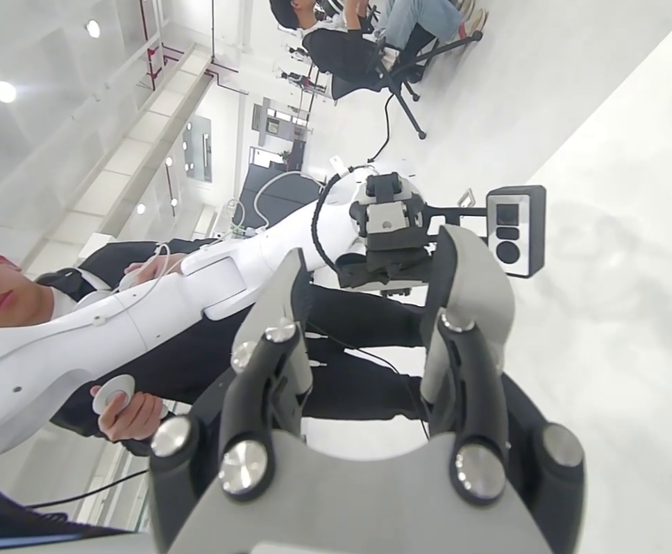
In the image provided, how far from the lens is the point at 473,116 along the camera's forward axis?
1.585 m

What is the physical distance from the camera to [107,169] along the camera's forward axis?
4646 millimetres

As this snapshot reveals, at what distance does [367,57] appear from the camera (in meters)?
1.675

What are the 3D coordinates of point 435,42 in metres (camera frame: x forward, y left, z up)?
(1.688, -0.606, 1.421)

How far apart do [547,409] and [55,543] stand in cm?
49.0

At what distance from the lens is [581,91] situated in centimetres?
97.7

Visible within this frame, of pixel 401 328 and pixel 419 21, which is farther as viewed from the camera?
pixel 419 21

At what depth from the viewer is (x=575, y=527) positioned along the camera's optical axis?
6.0 centimetres

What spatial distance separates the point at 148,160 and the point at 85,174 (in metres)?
0.809

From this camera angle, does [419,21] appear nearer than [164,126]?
Yes

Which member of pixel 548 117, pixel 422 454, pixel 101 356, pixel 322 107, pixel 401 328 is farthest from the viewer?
pixel 322 107

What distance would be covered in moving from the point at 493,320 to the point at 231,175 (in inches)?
252.20

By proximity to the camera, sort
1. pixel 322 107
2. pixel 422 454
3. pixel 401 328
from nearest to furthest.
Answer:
pixel 422 454 < pixel 401 328 < pixel 322 107

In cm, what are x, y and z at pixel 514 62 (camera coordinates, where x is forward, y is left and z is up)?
(132.7, -86.5, 104.4)

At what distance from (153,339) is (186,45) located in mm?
7229

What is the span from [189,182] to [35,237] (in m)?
2.200

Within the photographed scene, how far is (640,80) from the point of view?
245 mm

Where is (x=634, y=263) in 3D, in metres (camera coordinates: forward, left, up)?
(0.237, -0.252, 0.012)

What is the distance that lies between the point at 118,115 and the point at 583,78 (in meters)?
5.952

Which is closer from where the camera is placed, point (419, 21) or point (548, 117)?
point (548, 117)

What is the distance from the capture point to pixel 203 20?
5.267 m

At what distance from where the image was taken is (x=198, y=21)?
17.372 feet

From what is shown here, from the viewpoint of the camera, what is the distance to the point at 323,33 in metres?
1.640
